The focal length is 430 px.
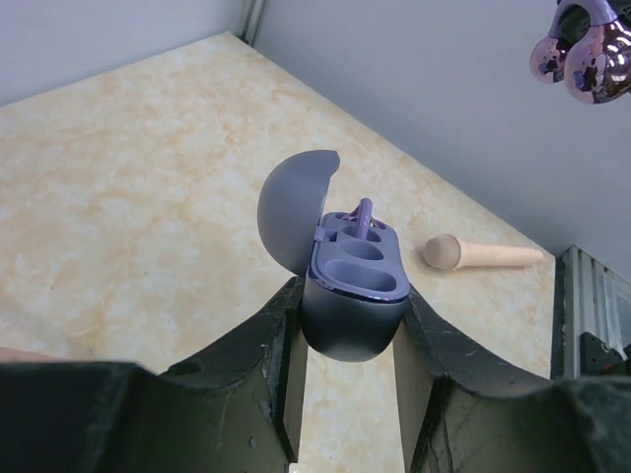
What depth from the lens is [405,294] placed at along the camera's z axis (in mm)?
108

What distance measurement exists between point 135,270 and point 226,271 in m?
0.085

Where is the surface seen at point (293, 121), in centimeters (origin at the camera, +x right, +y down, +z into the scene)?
(-3.3, -17.8, 66.5)

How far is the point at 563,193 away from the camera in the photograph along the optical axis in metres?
0.716

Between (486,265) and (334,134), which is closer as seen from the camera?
(486,265)

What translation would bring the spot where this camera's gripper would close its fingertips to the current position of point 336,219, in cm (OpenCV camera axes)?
(-0.5, -2.5, -1.0)

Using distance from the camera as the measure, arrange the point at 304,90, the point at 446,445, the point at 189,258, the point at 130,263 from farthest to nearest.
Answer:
the point at 304,90, the point at 189,258, the point at 130,263, the point at 446,445

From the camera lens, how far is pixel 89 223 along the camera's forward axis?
42.7cm

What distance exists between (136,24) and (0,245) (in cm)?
34.8

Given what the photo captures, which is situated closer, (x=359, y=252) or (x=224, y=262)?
(x=359, y=252)

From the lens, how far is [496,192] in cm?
76.3

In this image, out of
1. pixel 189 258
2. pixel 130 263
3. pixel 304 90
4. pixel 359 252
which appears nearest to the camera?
pixel 359 252

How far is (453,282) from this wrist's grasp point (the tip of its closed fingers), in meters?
0.462

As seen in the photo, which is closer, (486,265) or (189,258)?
(189,258)

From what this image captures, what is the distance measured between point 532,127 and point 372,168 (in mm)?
282

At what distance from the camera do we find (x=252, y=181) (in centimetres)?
54.8

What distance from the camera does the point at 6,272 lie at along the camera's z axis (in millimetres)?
371

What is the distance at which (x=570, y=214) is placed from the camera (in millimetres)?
730

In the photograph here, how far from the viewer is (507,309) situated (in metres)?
0.578

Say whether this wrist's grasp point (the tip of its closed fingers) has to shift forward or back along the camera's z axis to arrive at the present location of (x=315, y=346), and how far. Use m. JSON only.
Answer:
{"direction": "back", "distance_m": 0.034}

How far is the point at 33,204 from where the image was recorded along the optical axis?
1.373 feet

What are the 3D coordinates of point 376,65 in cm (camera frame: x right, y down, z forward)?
(10.8, -30.1, 74.3)

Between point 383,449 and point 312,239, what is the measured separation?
0.340 metres

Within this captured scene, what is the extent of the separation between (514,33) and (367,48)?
0.240 m

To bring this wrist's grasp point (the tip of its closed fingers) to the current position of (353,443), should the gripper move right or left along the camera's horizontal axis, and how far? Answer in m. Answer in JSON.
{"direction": "right", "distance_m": 0.023}

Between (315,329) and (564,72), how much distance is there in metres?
0.090

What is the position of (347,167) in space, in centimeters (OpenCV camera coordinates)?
(5.0, -10.5, 64.6)
